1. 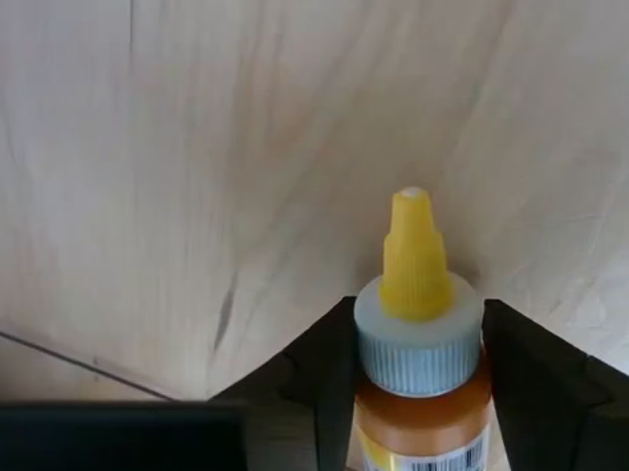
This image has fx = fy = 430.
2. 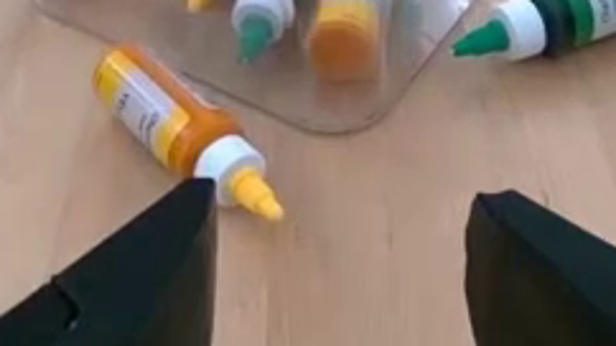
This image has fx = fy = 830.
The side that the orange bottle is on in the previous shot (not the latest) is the right.
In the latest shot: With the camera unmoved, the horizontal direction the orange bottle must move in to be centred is right.
